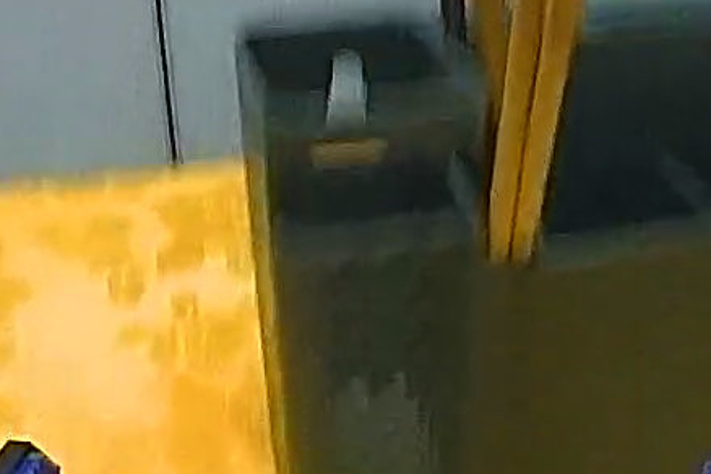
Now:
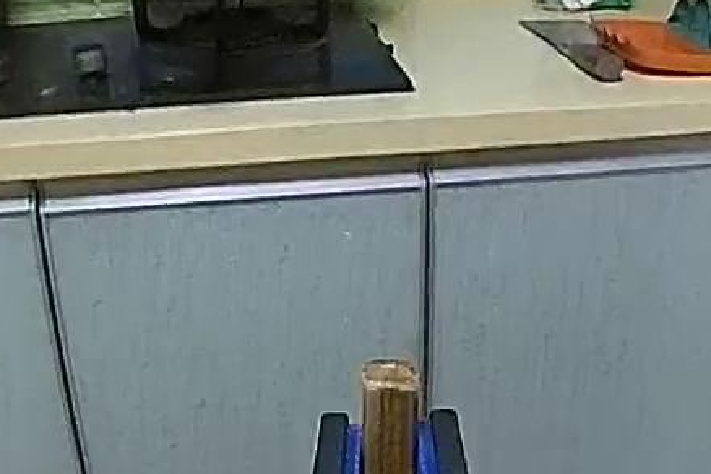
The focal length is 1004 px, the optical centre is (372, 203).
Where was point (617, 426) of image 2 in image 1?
hidden
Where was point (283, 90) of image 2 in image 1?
out of view
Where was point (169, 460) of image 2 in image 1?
hidden
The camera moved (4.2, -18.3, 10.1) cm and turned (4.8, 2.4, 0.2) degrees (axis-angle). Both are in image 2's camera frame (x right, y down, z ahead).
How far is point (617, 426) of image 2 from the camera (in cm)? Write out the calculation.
Same point in image 1: hidden, so can't triangulate
Depth ≈ 110.1 cm
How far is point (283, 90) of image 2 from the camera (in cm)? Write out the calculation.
Same point in image 1: out of view, so can't triangulate
Depth ≈ 97.6 cm
